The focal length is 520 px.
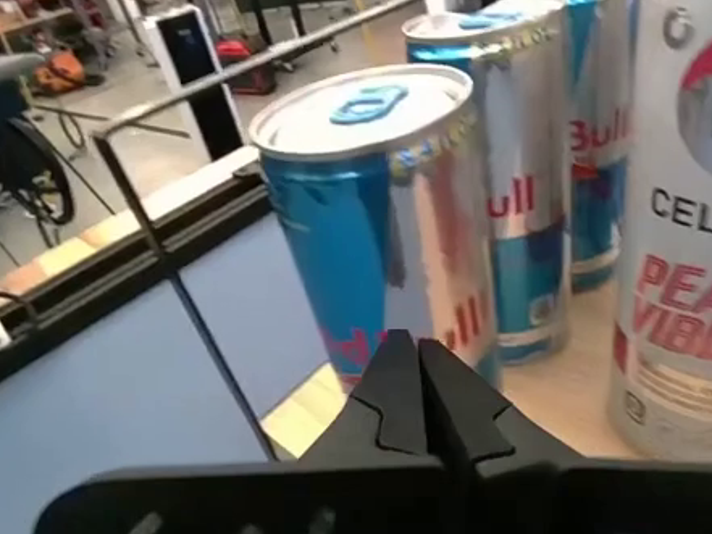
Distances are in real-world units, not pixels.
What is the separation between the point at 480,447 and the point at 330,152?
0.069 m

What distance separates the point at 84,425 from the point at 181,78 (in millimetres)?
1405

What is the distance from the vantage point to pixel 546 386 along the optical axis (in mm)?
207

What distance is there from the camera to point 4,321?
0.404 m

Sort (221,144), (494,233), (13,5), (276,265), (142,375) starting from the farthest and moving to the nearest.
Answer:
(13,5), (221,144), (276,265), (142,375), (494,233)

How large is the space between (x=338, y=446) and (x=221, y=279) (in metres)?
0.370

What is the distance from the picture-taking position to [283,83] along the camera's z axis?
3821mm

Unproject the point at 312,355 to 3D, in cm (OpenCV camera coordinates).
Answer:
(-2.7, 5.5, 32.1)

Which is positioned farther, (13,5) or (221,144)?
(13,5)

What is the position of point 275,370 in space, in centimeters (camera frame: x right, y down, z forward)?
(-4.9, 6.3, 31.9)

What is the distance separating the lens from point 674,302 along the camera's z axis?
0.132m

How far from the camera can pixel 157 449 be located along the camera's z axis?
0.289 meters

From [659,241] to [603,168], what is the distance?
9.2 cm

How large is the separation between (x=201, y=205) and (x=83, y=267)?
11.5cm

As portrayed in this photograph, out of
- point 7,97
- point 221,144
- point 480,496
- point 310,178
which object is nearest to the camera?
point 480,496

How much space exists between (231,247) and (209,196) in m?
0.084

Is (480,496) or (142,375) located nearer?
(480,496)

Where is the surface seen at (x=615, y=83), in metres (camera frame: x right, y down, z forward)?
(0.098, -0.069, 0.194)

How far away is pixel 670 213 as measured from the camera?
0.121 meters

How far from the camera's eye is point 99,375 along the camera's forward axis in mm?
354

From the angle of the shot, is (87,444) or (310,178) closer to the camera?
(310,178)

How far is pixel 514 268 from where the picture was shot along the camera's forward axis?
0.621 feet

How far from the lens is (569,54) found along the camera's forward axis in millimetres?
163
